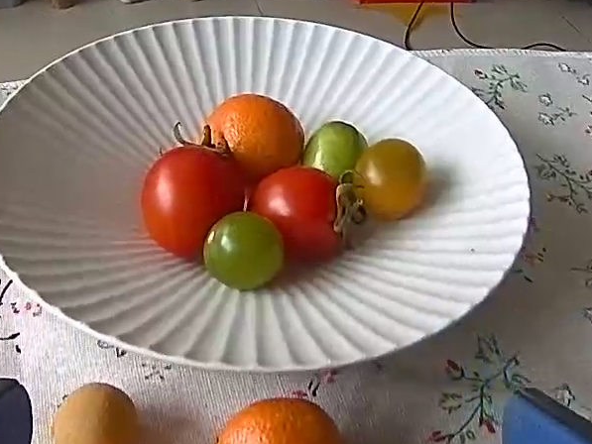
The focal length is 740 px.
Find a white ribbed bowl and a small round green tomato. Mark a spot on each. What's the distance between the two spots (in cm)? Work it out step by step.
White ribbed bowl: at (66, 157), depth ≈ 28.5 cm
Small round green tomato: at (242, 251), depth ≈ 24.5 cm
Gap across the image ≈ 7.9 cm
Depth gap = 28.5 - 24.5 = 4.0 cm
Distance = √(gap across the image² + depth gap²) = √(7.9² + 4.0²) = 8.9 cm
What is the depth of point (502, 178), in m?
0.27
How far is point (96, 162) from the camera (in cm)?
29.1
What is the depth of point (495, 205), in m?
0.26
